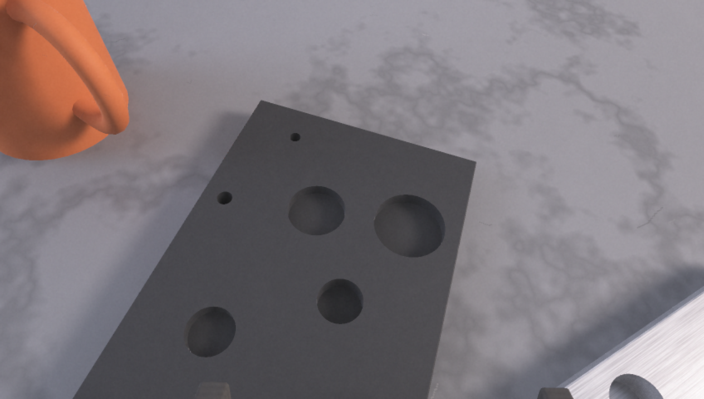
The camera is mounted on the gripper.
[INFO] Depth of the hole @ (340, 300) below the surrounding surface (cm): 0.8
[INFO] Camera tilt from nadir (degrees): 33
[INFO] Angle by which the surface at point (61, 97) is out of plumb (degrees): 0
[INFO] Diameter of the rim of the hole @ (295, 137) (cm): 0.5
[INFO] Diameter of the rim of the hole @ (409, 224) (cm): 3.1
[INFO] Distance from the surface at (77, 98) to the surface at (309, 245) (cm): 12.4
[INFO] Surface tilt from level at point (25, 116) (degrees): 90
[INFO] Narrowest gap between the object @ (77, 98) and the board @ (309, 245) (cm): 4.0
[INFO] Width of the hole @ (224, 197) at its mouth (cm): 0.7
